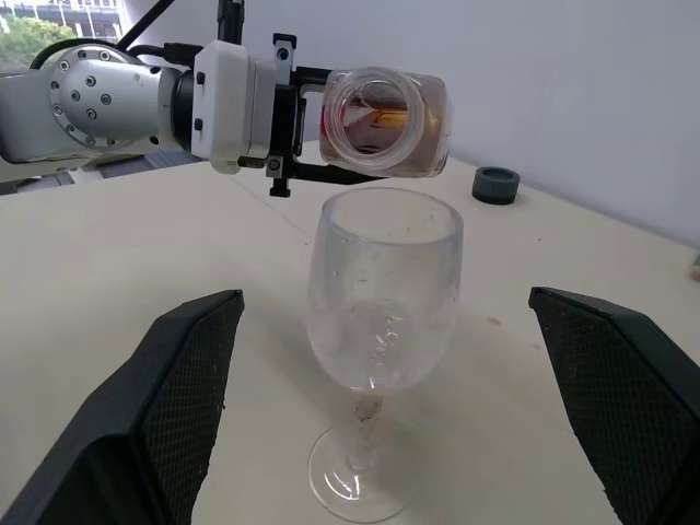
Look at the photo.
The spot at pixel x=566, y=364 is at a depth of 88 millimetres.
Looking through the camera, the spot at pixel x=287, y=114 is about 225 millimetres away.
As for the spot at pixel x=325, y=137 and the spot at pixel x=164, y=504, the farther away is the spot at pixel x=325, y=137.
